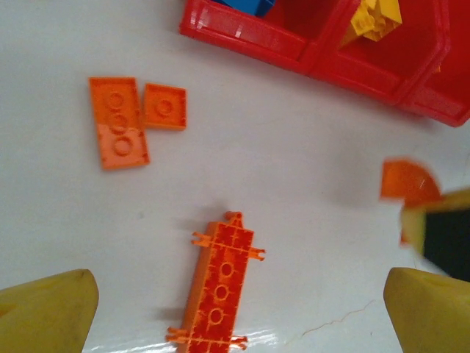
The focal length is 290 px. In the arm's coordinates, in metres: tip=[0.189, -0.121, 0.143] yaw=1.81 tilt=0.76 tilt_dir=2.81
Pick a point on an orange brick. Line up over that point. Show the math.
Orange brick: at (164, 101)
Where the gripper would land: (156, 252)
Offset right in the picture ≈ -0.001 m
Offset up in the picture ≈ 0.113 m
Picture right, in the arm's axes = (cos(yaw), sin(yaw)) = (cos(1.81), sin(1.81)) = (-0.237, 0.972)
Picture up, in the arm's axes = (-sin(yaw), cos(yaw)) = (-0.972, -0.237)
Move = offset right · picture right + offset up · picture up = -0.001 · (-0.237, 0.972) + 0.113 · (-0.972, -0.237) = (-0.110, -0.028) m
Goal = tip + move = (0.189, -0.121) + (-0.110, -0.028) = (0.079, -0.149) m
Length of the move = √((-0.110)² + (-0.028)²) = 0.114 m
Lined up before the move (within 0.02 m)? 0.114 ≥ 0.02, so no
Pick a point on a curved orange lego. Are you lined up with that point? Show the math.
Curved orange lego: at (407, 180)
Where the gripper would land: (156, 252)
Offset right in the picture ≈ 0.164 m
Offset up in the picture ≈ 0.052 m
Picture right, in the arm's axes = (cos(yaw), sin(yaw)) = (cos(1.81), sin(1.81)) = (-0.237, 0.972)
Picture up, in the arm's axes = (-sin(yaw), cos(yaw)) = (-0.972, -0.237)
Move = offset right · picture right + offset up · picture up = 0.164 · (-0.237, 0.972) + 0.052 · (-0.972, -0.237) = (-0.089, 0.147) m
Goal = tip + move = (0.189, -0.121) + (-0.089, 0.147) = (0.100, 0.026) m
Length of the move = √((-0.089)² + 0.147²) = 0.172 m
Lined up (within 0.02 m)? 0.172 ≥ 0.02, so no
